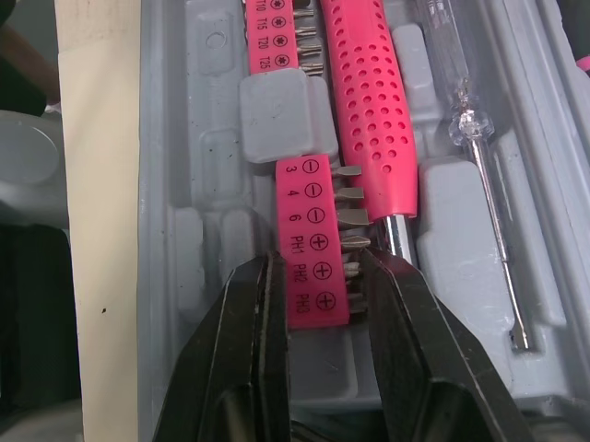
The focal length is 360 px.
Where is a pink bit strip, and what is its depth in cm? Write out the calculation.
Position in the image: (309, 239)
Edge pixels: (299, 156), (320, 327)
Apparent size = √((320 - 299)² + (327 - 156)²) = 172 px
Real size ≈ 4.9 cm
Depth = focal length × real size / apparent size = 360 × 4.9 / 172 = 10.3 cm
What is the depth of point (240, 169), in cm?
11.8
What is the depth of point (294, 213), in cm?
10.1
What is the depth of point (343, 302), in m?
0.093
